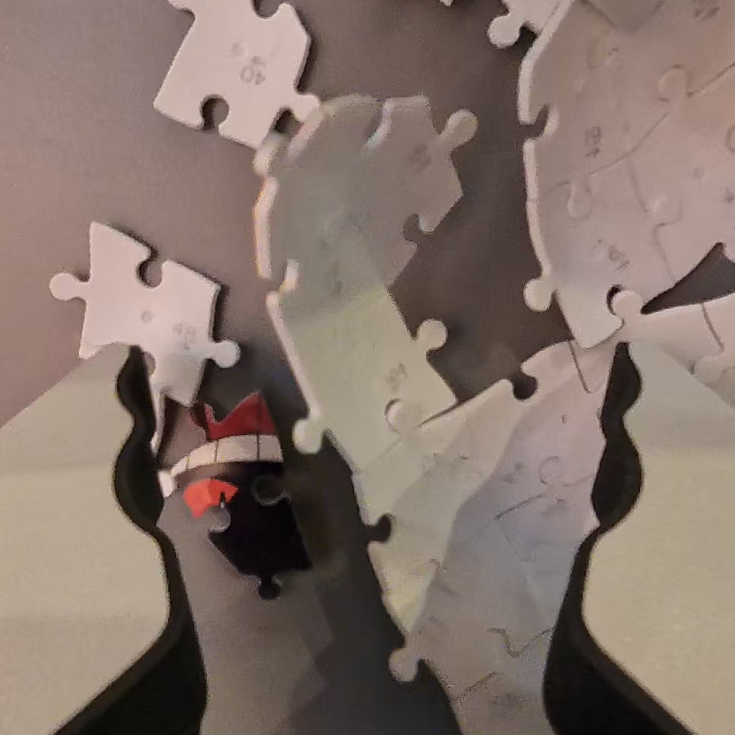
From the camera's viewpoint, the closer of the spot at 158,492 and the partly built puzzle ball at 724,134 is the spot at 158,492.
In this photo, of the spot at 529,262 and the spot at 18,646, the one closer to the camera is the spot at 18,646.
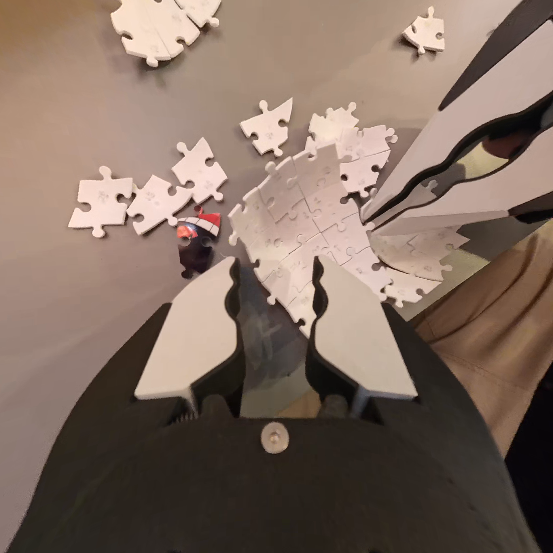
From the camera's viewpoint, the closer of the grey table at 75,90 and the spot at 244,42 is the grey table at 75,90.
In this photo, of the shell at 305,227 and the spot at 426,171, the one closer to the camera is the spot at 426,171.
